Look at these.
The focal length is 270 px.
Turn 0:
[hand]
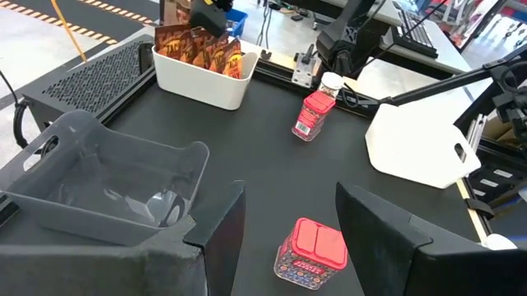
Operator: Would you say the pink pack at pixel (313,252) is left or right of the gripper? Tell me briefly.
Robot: Should be right.
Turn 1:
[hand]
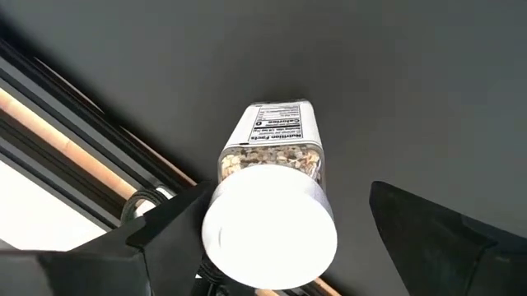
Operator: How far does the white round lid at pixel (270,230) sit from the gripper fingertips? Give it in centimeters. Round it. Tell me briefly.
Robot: About 3 cm from the white round lid at pixel (270,230).
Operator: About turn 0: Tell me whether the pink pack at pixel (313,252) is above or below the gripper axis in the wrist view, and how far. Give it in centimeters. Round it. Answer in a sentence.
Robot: Nudge it 15 cm down.
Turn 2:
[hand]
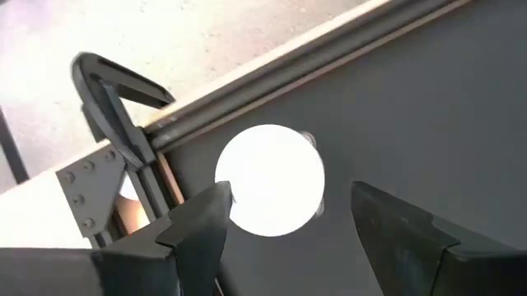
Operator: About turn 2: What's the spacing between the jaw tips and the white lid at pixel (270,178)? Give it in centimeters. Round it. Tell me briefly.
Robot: About 1 cm straight-line.
